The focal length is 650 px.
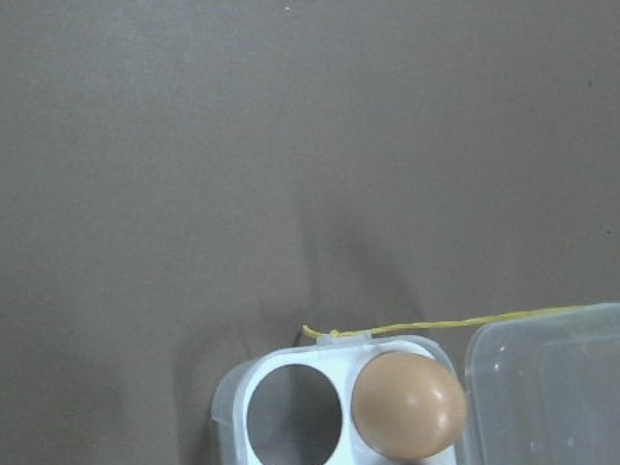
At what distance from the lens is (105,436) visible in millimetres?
243

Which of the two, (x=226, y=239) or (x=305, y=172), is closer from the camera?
(x=226, y=239)

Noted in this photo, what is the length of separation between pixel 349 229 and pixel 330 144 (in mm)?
44

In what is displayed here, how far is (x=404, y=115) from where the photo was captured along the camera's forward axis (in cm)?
35.1

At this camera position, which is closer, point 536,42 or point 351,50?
point 351,50

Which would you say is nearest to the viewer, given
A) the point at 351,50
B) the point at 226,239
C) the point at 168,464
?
the point at 168,464

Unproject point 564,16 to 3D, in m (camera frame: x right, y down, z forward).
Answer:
(0.163, -0.138, 0.432)

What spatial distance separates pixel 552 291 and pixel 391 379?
0.514 ft

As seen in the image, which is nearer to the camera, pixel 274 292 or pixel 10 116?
pixel 10 116

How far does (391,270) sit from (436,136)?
0.083 metres

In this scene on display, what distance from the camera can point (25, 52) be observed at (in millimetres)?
266

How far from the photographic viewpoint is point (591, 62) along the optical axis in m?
0.434

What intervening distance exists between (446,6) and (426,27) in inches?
0.89

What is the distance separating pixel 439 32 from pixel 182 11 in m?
0.151

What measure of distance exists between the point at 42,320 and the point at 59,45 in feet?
0.383

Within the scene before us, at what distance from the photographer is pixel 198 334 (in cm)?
27.0

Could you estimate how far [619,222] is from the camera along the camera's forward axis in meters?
0.409

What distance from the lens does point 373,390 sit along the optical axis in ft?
0.831

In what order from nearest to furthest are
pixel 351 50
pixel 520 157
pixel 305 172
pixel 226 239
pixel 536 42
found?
pixel 226 239, pixel 305 172, pixel 351 50, pixel 520 157, pixel 536 42

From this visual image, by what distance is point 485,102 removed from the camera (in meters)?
0.380

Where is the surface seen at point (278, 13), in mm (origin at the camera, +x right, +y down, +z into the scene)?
(-16, -109, 329)

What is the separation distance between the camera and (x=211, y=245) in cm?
28.2

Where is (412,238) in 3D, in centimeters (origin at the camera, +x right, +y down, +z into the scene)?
(5.2, 0.3, 33.3)
